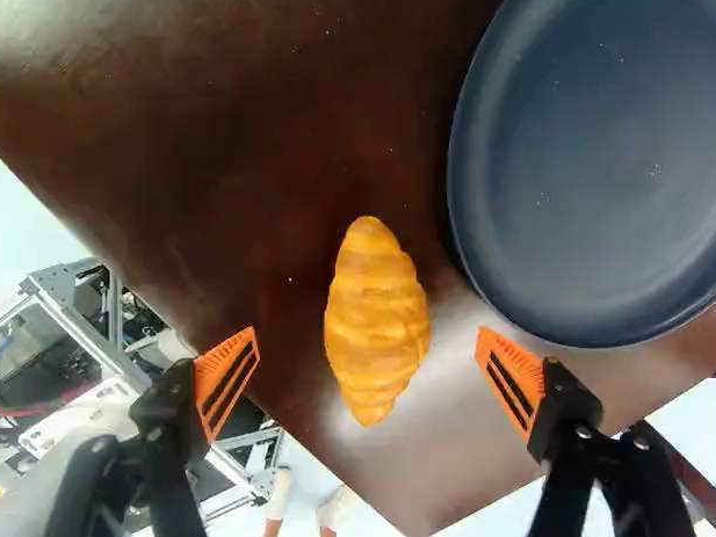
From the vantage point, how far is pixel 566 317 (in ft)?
0.656

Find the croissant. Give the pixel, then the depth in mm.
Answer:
(377, 320), 155 mm

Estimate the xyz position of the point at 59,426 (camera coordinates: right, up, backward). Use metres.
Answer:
(-0.494, -0.261, -0.441)

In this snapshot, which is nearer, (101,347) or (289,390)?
(289,390)

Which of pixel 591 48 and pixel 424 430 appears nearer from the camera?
pixel 591 48

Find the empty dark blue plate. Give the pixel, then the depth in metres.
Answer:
(599,162), 0.176 metres

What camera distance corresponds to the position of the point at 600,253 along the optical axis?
19.3 centimetres

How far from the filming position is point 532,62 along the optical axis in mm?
155

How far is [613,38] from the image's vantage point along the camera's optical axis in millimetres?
155

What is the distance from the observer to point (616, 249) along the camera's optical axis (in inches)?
7.59

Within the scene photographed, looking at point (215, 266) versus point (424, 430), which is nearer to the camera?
point (215, 266)

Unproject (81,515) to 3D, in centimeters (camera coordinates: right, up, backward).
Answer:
(-8.4, -7.5, -7.8)

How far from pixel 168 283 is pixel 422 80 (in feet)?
0.667

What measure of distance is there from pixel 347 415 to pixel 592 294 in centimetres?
21.3

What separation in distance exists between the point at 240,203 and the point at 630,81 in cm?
25.2

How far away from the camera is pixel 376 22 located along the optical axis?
0.152 metres

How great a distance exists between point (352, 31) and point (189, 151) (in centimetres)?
11.3

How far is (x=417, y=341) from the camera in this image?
0.538 ft

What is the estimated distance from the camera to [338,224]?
181mm
